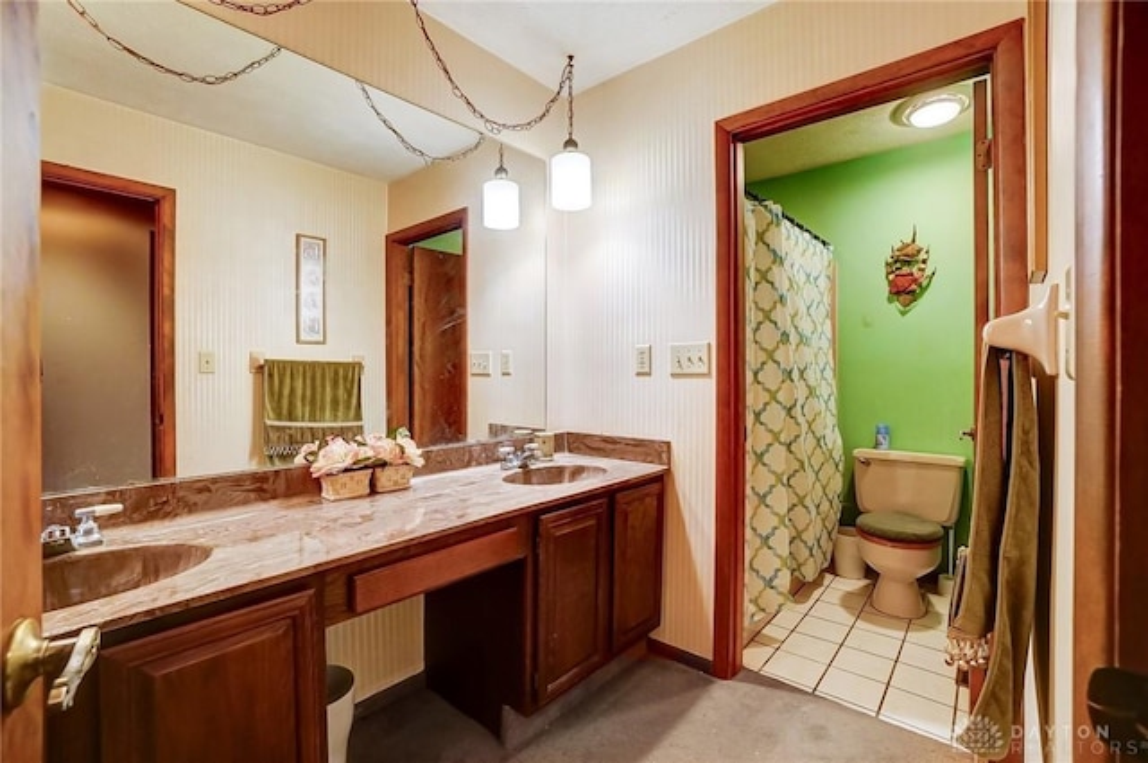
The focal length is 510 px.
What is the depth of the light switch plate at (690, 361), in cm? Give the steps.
Edges: (669, 359), (711, 359)
Physical size ≈ 16.2 cm
Apparent size = 711 - 669 = 42 px
Distance from the camera = focal length * physical size / apparent size = 510 * 16.2 / 42 = 196.7 cm
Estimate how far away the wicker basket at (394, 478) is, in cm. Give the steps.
Edges: (372, 479), (413, 478)
Physical size ≈ 13.2 cm
Apparent size = sqrt((413 - 372)^2 + (479 - 478)^2) = 41 px
Distance from the camera = focal length * physical size / apparent size = 510 * 13.2 / 41 = 164.2 cm
